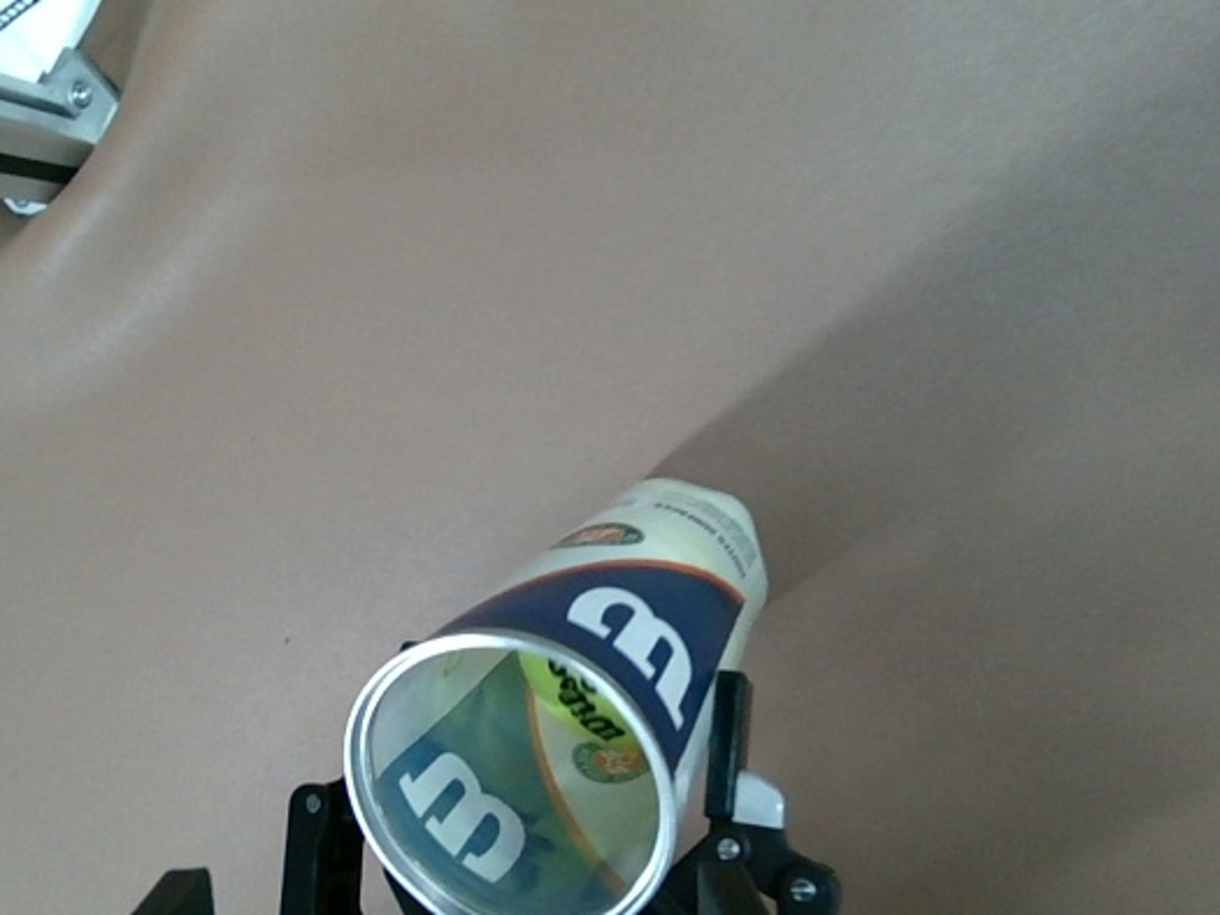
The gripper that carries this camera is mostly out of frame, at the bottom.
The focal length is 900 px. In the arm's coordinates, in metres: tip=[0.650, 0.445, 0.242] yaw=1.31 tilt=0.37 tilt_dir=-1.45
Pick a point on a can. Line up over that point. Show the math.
Can: at (528, 744)
Where the gripper would land: (577, 713)
Gap right in the image ≈ -0.012 m
Gap up in the image ≈ -0.007 m
Image right, in the arm's axes = (cos(yaw), sin(yaw)) = (cos(1.31), sin(1.31)) = (0.258, 0.966)
Image up, in the arm's axes = (-sin(yaw), cos(yaw)) = (-0.966, 0.258)
Move = gap right × image right + gap up × image up = -0.012 × (0.258, 0.966) + (-0.007) × (-0.966, 0.258) = (0.004, -0.013) m
Goal = tip + move = (0.650, 0.445) + (0.004, -0.013) = (0.654, 0.432) m
Length of the move = √(0.004² + (-0.013)²) = 0.014 m
Lined up before moving (within 0.02 m)? 0.014 < 0.02, so yes
